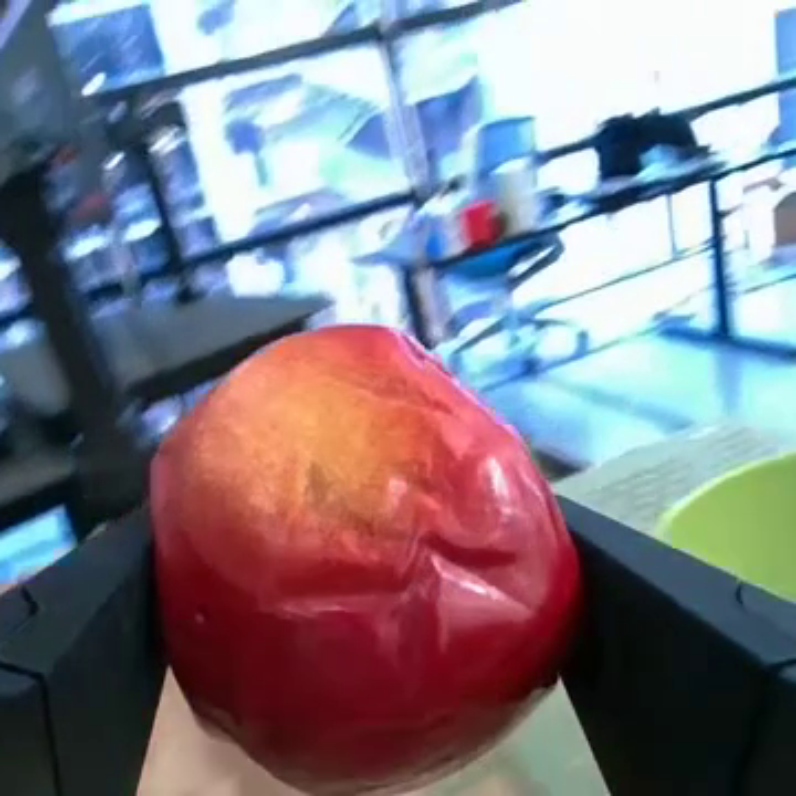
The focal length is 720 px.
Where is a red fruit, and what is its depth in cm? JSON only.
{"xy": [368, 560], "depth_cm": 7.6}
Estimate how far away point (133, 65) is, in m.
3.330
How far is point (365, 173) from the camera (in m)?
3.677
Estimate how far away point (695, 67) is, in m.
3.760
